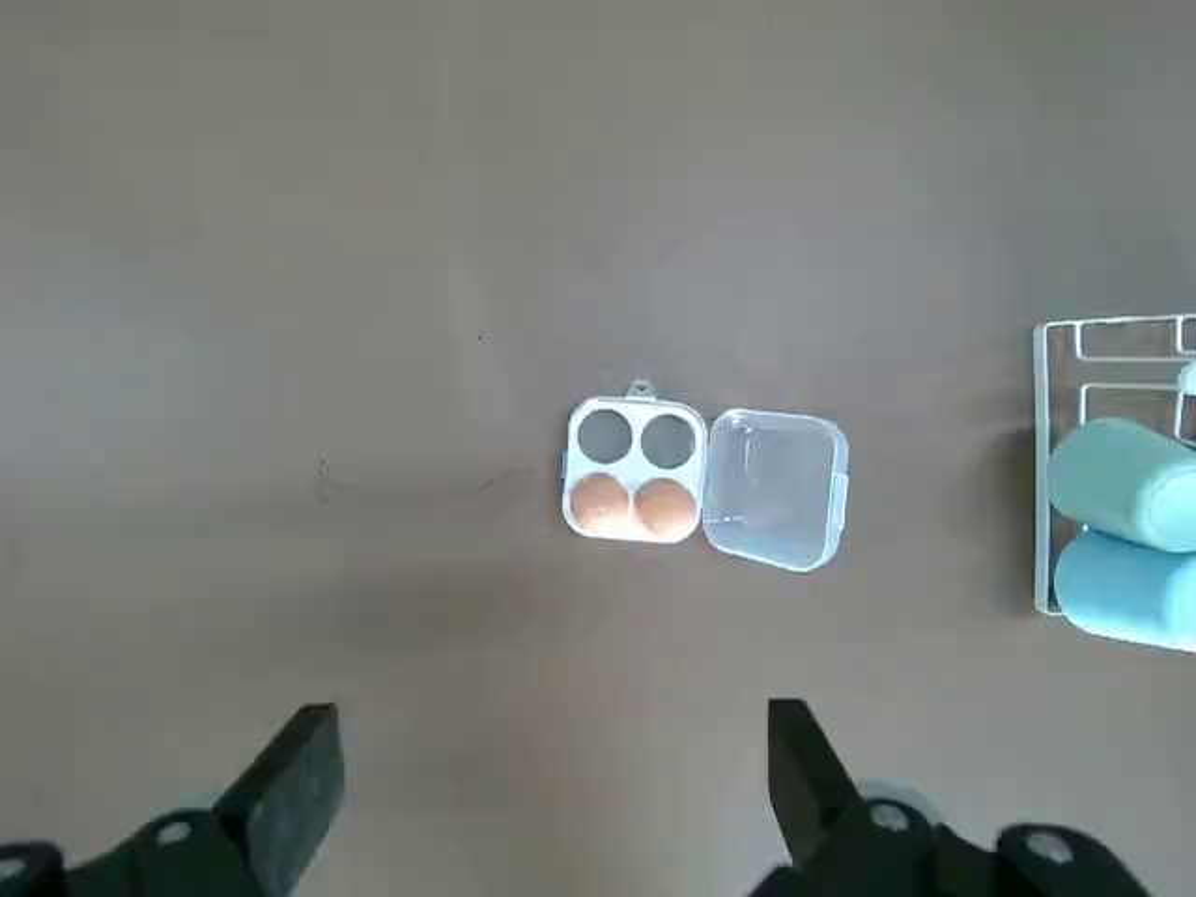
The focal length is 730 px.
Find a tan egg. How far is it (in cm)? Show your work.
Position in the image: (666, 505)
Endpoints: (646, 482), (687, 534)
Apparent span = sqrt((687 - 646)^2 + (534 - 482)^2) = 66 px
Real span ≈ 4.7 cm
Distance from the camera = focal length * real span / apparent span = 730 * 4.7 / 66 = 52.0 cm
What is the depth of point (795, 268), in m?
0.555
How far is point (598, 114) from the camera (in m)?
0.546
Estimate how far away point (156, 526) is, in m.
0.567
